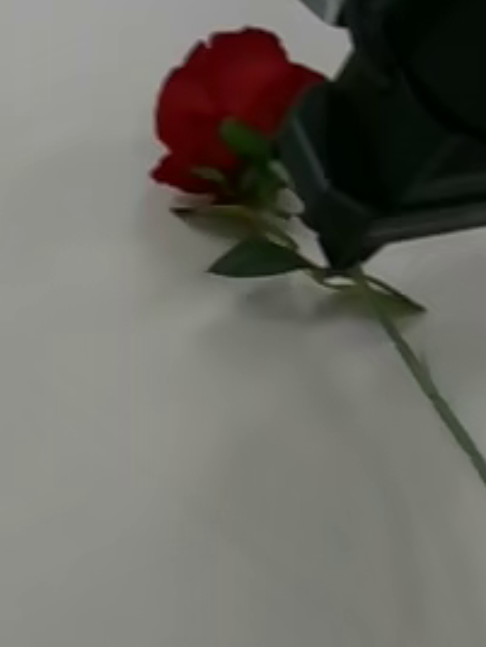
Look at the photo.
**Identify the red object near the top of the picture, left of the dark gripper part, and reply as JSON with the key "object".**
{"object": "rose"}

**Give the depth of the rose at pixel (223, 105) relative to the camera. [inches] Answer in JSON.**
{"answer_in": 18.9}

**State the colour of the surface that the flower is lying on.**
The surface is a pale grey or off-white.

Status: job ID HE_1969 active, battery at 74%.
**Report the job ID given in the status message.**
The job ID is HE_1969.

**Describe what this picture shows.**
A red rose with green leaves and a long stem lies on a pale surface, with a dark gripper part covering some of it from the upper right.

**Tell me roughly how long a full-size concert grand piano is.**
About 2.7 metres

